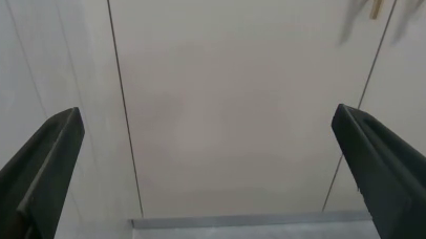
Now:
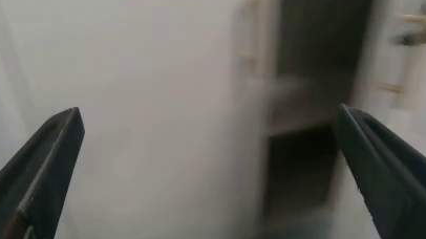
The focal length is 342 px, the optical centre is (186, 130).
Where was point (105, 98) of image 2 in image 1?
[197, 15]
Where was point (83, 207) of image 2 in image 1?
[150, 134]
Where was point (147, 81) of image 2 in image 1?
[247, 3]
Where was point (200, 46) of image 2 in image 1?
out of view
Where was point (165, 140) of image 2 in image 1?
[250, 79]
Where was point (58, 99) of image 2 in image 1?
[147, 7]
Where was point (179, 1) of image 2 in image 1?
out of view
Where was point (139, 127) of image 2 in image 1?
[226, 57]
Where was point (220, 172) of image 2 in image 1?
[303, 129]
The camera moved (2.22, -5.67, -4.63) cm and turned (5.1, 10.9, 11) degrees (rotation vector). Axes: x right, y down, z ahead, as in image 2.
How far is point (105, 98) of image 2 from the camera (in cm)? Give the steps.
Match in image 1: (197, 15)
Lens distortion: small
Corrected for the turn = (197, 15) rotated by (-5.1, -10.9, -11) degrees = (113, 52)
Shift in y = 52 − 98 = -46 px
Pixels from centre = 52 − 130 = -78 px
Depth = (focal length × move down − pixels from centre × move ahead) ÷ shift = (342 × (-5.67) − (-78) × (-4.63)) ÷ (-46) = (-1939.14 − 361.14) ÷ (-46) = -2300.28 ÷ (-46) = 50.0 cm
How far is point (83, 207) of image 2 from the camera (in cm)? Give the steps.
Match in image 1: (150, 134)
Lens distortion: small
Corrected for the turn = (150, 134) rotated by (-5.1, -10.9, -11) degrees = (86, 179)
Shift in y = 179 − 207 = -28 px
Pixels from centre = 179 − 130 = 49 px
Depth = (focal length × move down − pixels from centre × move ahead) ÷ shift = (342 × (-5.67) − 49 × (-4.63)) ÷ (-28) = (-1939.14 − (-226.87)) ÷ (-28) = -1712.27 ÷ (-28) = 61.2 cm
